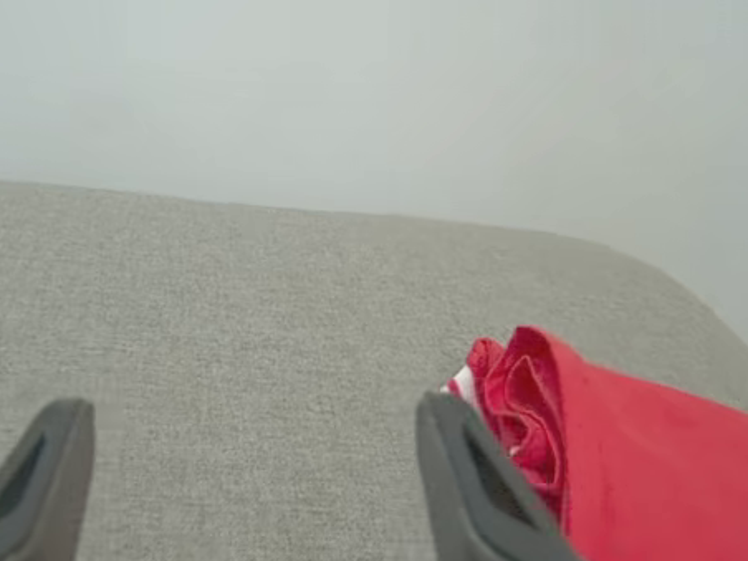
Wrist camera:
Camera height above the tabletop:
17.5 centimetres
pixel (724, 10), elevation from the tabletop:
8.7 centimetres
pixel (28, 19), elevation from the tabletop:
1.8 centimetres
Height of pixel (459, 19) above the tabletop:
5.5 centimetres
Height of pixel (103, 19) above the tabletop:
2.4 centimetres
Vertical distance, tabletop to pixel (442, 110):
0.0 centimetres
